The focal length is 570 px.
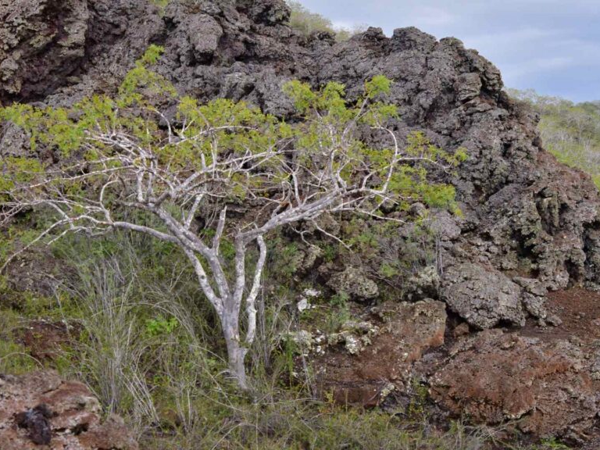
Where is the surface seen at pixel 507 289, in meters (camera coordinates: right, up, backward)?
(2.22, -0.69, -6.29)

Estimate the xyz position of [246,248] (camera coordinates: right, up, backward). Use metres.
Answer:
(-0.68, -0.30, -7.29)

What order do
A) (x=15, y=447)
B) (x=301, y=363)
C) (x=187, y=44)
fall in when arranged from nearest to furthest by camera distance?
(x=15, y=447)
(x=301, y=363)
(x=187, y=44)

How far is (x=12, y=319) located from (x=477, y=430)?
4539 mm

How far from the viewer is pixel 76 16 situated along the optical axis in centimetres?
956

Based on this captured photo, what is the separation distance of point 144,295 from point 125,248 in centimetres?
90

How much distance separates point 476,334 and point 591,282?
86.3 inches

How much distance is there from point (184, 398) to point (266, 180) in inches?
105

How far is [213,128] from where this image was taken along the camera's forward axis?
5.55 metres

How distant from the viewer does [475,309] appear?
614 centimetres

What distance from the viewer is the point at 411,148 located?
21.2ft

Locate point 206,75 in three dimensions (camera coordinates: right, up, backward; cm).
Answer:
(-150, 240, -916)

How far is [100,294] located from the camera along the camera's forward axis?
5.65 meters

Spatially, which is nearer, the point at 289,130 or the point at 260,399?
the point at 260,399

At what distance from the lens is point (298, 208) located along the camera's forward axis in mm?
5668

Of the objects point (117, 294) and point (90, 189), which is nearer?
point (117, 294)

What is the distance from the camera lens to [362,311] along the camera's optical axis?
6.41 metres

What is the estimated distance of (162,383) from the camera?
16.4ft

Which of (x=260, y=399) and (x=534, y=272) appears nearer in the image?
(x=260, y=399)

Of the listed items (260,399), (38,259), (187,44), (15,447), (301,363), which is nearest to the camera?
(15,447)

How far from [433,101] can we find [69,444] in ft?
24.0

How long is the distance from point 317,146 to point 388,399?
2.76m

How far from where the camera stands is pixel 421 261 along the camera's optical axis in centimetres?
688
